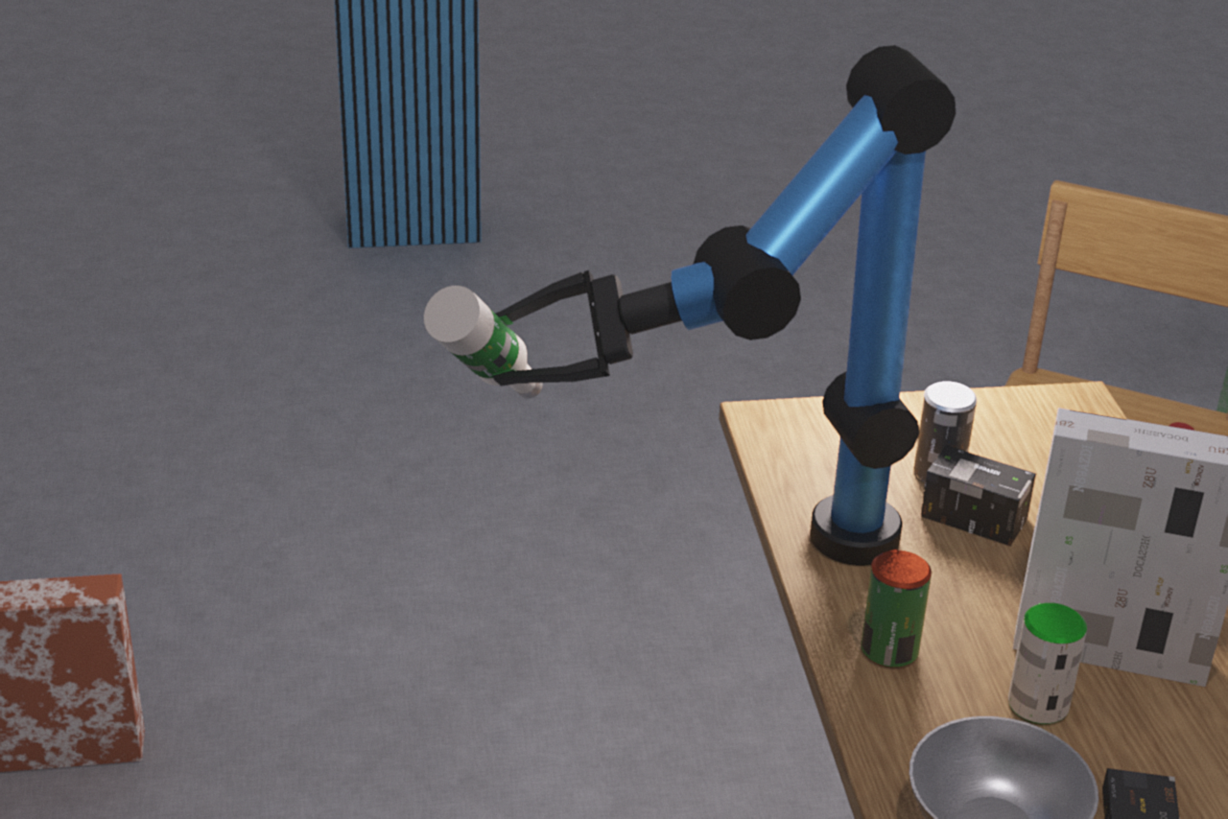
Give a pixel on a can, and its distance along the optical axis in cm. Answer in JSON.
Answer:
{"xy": [943, 423], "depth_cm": 231.8}

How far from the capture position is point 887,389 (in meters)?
2.12

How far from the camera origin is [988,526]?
227.6 cm

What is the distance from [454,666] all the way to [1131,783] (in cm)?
178.2

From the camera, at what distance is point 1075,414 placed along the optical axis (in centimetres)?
198.6

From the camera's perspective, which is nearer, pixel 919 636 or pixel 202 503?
pixel 919 636

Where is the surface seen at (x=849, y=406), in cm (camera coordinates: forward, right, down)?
(214.9, 27.2, -0.4)

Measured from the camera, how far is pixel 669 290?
1904 mm

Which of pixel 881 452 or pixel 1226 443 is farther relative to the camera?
pixel 881 452

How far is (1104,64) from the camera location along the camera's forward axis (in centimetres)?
594.8

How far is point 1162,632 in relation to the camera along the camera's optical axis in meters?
2.05

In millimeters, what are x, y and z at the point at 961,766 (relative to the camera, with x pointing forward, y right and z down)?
(1927, 360, 370)

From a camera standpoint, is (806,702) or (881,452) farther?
(806,702)

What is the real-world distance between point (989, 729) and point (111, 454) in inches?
100.71

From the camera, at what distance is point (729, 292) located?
1848 mm

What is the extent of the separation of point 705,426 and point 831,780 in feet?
3.64

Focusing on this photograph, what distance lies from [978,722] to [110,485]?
8.060 ft

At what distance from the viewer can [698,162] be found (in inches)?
207.64
